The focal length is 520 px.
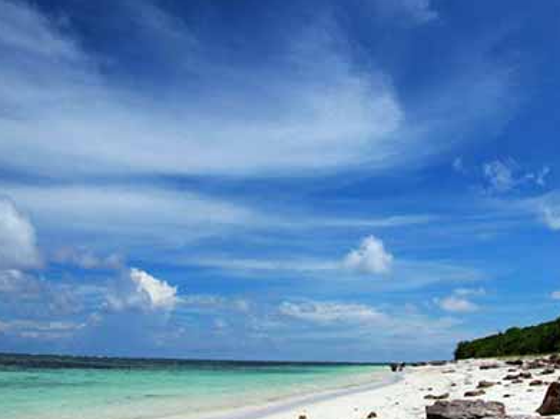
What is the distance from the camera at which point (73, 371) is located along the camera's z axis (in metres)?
68.1

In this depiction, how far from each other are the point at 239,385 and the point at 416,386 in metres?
15.5

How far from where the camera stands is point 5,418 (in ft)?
60.7

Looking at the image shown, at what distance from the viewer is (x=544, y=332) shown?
5477cm

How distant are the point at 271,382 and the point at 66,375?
21482 mm

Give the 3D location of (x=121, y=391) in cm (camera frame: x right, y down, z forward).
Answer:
(-948, 1087, 3266)

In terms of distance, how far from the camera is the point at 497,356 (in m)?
68.1

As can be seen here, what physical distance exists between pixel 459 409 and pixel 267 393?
2370 cm

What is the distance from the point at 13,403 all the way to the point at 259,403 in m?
10.5

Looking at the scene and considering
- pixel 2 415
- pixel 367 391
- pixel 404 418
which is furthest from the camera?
pixel 367 391

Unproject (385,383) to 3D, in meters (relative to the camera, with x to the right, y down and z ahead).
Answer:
(8.54, 13.93, 42.32)

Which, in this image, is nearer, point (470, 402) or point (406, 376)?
point (470, 402)

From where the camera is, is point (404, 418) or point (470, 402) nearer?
point (470, 402)

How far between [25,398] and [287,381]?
28444mm

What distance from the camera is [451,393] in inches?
801

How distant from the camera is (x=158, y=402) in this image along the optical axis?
25503 millimetres

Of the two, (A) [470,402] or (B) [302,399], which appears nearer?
(A) [470,402]

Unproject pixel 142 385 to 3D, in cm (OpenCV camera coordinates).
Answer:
(-971, 1248, 3863)

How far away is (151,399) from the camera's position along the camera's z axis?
2700cm

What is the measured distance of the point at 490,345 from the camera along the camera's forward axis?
250 feet

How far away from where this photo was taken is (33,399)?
2529 centimetres

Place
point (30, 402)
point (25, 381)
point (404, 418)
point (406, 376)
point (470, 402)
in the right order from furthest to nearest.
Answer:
1. point (406, 376)
2. point (25, 381)
3. point (30, 402)
4. point (404, 418)
5. point (470, 402)

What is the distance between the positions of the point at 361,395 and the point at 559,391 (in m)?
19.3
